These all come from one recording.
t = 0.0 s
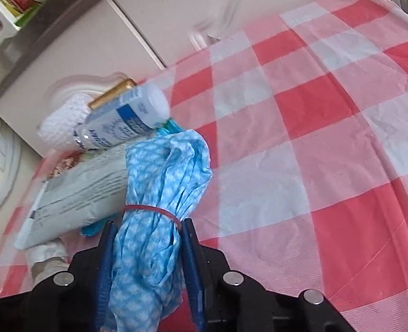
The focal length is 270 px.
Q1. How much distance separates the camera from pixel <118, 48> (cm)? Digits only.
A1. 37.0

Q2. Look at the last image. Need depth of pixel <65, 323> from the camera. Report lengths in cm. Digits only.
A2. 5.7

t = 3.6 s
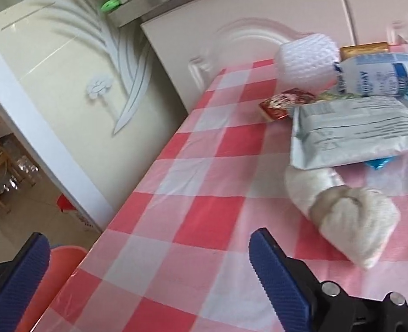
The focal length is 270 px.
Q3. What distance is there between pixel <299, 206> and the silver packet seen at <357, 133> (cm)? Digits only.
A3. 7.5

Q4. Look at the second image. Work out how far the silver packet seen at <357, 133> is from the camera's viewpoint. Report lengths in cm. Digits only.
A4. 18.6

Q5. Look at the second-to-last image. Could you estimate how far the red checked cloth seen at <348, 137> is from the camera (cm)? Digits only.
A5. 15.0

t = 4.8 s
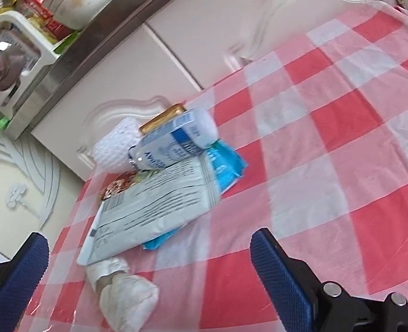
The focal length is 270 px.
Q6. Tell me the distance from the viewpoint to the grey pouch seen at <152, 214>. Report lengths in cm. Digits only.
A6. 21.7

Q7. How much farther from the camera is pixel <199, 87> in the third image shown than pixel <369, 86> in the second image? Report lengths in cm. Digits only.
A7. 21.6

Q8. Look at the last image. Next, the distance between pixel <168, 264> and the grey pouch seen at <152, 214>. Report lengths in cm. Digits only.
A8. 4.6

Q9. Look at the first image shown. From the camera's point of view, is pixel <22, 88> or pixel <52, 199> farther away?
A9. pixel <22, 88>

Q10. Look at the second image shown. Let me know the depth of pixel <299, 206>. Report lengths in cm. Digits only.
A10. 19.1

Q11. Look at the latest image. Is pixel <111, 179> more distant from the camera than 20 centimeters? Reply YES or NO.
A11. YES.

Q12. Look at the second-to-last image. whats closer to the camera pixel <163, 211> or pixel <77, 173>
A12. pixel <163, 211>

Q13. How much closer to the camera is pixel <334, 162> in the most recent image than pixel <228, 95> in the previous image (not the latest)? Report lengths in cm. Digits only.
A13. 22.1

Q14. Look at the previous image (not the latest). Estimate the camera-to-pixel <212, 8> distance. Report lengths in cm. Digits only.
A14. 41.8

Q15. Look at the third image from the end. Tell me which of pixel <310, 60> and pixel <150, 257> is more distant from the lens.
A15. pixel <310, 60>

